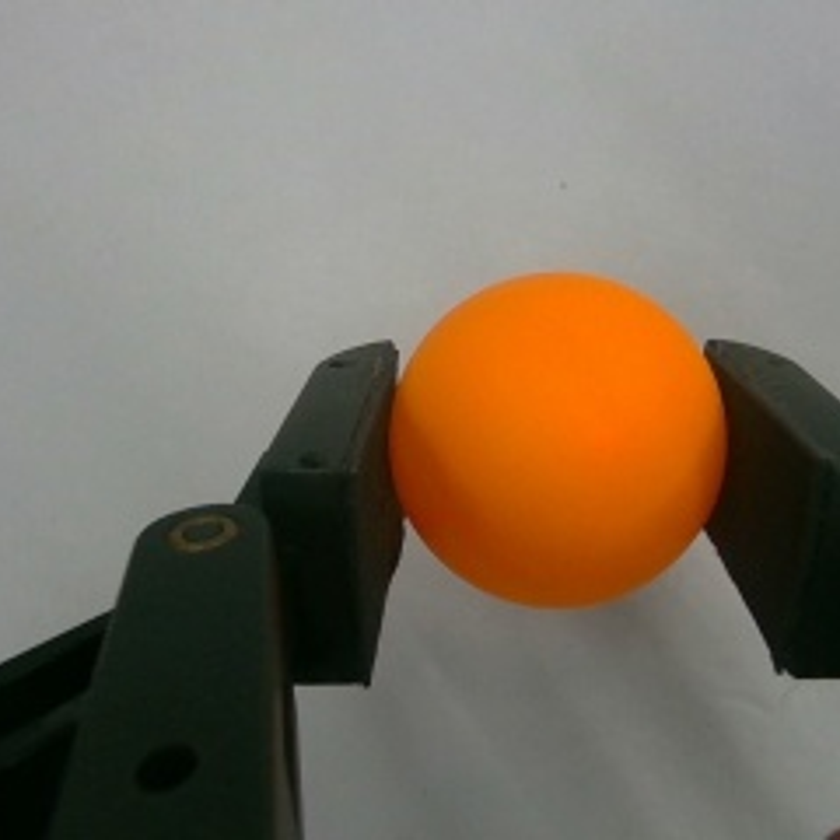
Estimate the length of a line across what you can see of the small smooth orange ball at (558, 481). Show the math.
True size ~ 4.1 cm
Opposite edges: (558, 274), (558, 603)
Size in pixels = 603 - 274 = 329 px
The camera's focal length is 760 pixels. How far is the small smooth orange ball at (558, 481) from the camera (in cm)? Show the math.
Distance = focal length * true size / size in pixels = 760 * 4.1 / 329 = 9.5 cm
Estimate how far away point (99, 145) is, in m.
0.156
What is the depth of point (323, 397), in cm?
9.3
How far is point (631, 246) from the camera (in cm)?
14.9
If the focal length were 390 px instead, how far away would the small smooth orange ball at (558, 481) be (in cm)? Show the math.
Distance = focal length * true size / size in pixels = 390 * 4.1 / 329 = 4.9 cm
